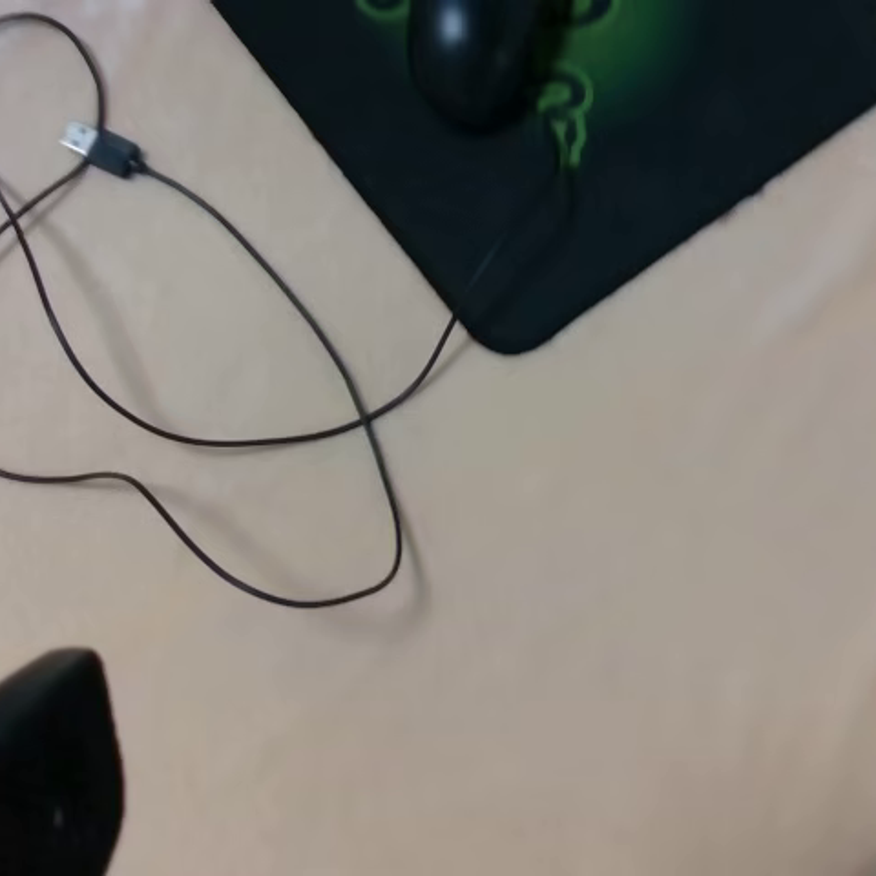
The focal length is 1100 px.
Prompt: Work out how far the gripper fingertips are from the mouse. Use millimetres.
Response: About 377 mm

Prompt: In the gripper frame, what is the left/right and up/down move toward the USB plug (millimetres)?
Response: 174 mm left, 5 mm up

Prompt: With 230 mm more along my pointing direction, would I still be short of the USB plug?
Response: Yes

